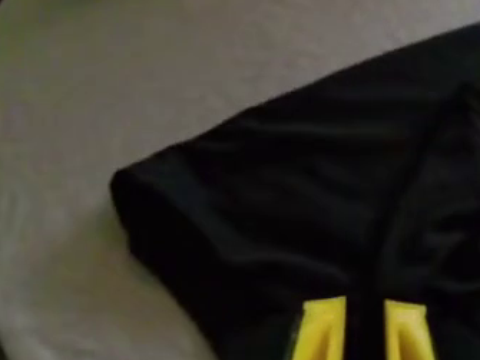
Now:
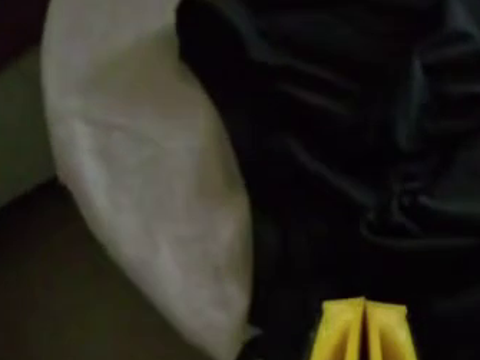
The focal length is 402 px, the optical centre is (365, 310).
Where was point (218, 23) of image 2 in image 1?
[169, 212]
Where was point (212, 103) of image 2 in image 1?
[188, 314]
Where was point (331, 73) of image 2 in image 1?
[313, 259]
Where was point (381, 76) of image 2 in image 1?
[366, 251]
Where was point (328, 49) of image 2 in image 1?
[302, 223]
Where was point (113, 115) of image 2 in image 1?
[77, 335]
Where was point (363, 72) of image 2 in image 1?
[346, 249]
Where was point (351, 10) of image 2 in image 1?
[315, 159]
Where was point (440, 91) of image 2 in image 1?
[431, 259]
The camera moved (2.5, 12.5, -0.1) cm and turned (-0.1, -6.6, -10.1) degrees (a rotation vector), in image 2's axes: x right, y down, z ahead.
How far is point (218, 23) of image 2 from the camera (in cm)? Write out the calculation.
Match in image 1: (169, 212)
Lens distortion: too large to triangulate
Depth by eye ≈ 22.9 cm
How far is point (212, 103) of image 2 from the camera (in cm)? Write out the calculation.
Match in image 1: (188, 314)
Lens distortion: too large to triangulate
Depth by eye ≈ 24.1 cm
